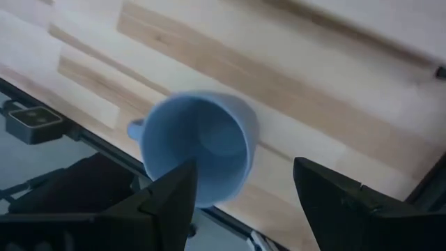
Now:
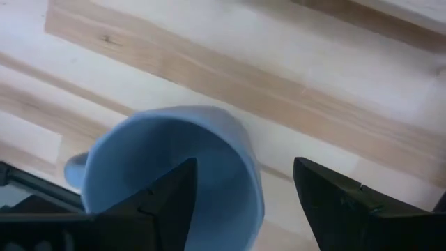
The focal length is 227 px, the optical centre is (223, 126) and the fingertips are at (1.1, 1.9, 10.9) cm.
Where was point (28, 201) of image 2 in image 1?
[95, 156]
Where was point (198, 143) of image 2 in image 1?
[219, 123]
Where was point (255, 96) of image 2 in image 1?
[266, 90]
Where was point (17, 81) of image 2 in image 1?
[93, 65]
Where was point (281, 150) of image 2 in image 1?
[280, 134]
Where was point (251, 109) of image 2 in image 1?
[262, 100]
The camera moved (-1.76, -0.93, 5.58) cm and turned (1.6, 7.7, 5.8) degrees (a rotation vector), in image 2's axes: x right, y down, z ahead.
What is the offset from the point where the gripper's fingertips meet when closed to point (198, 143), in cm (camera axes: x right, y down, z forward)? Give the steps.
In image 1: (219, 123)
Lens distortion: small
Corrected for the turn = (219, 123) rotated by (-1.6, -7.7, -5.8) degrees = (188, 131)
Shift in y = 131 - 143 = -12 px
Pixels from centre = 131 - 126 = 5 px
Depth = (focal length × move down - pixels from centre × move ahead) / shift = (227 × (-0.93) - 5 × 5.58) / (-12) = (-211.11 - 27.9) / (-12) = -239.01 / (-12) = 19.9 cm
Right of the camera = (x - centre x) × depth / focal length = (198 - 223) × 19.9 / 227 = -2.2 cm
Down from the camera = (y - centre y) × depth / focal length = (143 - 126) × 19.9 / 227 = 1.5 cm
Offset = (right, down, depth) - fingertips = (-2.2, 1.5, 19.9) - (1.1, 1.9, 10.9) = (-3.3, -0.4, 9.0) cm
If I closed now, would that point be between the fingertips? no
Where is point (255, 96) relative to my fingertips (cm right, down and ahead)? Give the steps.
In image 1: (266, 90)
Lens distortion: small
Corrected for the turn = (266, 90) rotated by (-1.6, -7.7, -5.8) degrees = (231, 94)
Shift in x = 231 - 255 = -24 px
Pixels from centre = 231 - 223 = 8 px
Depth = (focal length × move right - pixels from centre × move ahead) / shift = (227 × (-1.76) - 8 × 5.58) / (-24) = (-399.52 - 44.64) / (-24) = -444.16 / (-24) = 18.5 cm
Right of the camera = (x - centre x) × depth / focal length = (255 - 223) × 18.5 / 227 = 2.6 cm
Down from the camera = (y - centre y) × depth / focal length = (96 - 126) × 18.5 / 227 = -2.4 cm
Offset = (right, down, depth) - fingertips = (2.6, -2.4, 18.5) - (1.1, 1.9, 10.9) = (1.5, -4.3, 7.6) cm
If I closed now, would that point be between the fingertips? no
